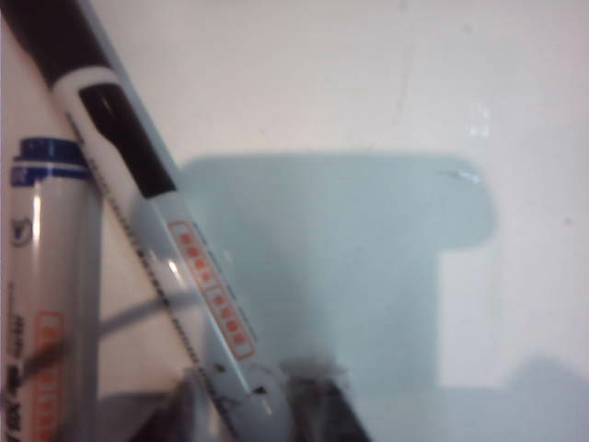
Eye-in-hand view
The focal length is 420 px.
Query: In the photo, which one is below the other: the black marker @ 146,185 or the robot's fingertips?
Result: the robot's fingertips
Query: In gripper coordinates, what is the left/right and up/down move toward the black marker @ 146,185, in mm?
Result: 25 mm to the left, 40 mm up
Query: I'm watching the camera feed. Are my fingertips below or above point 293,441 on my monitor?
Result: above
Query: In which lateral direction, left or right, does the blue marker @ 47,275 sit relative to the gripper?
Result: left
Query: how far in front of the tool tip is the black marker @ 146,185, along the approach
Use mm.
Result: 20 mm
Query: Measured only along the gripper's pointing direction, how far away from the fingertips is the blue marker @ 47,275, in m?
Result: 0.008 m
